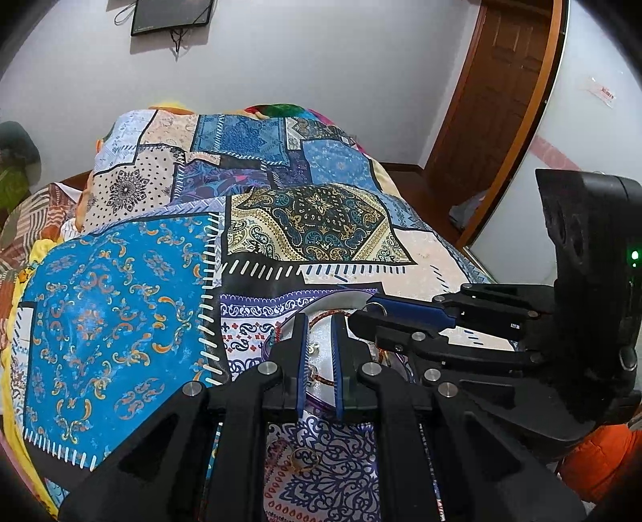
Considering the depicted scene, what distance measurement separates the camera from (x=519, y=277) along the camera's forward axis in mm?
938

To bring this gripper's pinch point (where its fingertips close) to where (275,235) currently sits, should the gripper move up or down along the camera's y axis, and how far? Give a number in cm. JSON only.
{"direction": "up", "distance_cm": 5.8}

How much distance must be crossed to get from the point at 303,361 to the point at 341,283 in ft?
0.53

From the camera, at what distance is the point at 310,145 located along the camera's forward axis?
0.64 metres

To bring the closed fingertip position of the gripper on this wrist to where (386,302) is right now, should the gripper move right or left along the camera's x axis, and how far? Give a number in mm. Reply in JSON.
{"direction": "right", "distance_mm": 41}

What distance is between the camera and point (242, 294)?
0.639ft

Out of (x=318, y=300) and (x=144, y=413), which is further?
(x=318, y=300)

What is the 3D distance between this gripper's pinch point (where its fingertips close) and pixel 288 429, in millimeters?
93

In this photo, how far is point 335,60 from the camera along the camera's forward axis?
3.677ft

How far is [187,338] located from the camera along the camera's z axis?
0.16 metres

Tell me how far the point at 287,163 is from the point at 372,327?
0.53 metres

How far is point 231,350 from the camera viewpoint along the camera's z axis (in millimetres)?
164

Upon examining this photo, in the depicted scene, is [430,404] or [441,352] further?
[441,352]

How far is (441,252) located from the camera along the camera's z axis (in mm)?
350

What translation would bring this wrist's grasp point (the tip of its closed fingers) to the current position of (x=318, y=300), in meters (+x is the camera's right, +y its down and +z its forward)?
(-0.002, -0.004, 0.051)

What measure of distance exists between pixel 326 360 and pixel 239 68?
1.40m

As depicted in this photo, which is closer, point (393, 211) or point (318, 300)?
point (318, 300)

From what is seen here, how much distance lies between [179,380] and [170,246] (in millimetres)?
139

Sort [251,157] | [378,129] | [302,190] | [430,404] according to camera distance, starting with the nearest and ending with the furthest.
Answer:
[430,404], [302,190], [251,157], [378,129]

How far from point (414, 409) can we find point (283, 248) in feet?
0.69

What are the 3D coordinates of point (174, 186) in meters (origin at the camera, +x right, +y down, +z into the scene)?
(-0.300, -0.147, 0.423)

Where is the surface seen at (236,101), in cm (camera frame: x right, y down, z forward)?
(-46.7, -86.5, 110.0)

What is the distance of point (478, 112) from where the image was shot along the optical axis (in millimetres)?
1358

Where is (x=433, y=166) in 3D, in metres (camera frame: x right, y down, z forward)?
(0.985, -0.818, 1.924)

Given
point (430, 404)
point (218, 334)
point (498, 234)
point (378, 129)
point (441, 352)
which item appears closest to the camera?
point (430, 404)

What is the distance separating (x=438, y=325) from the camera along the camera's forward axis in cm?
13.0

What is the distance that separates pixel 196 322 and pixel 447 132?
2.20m
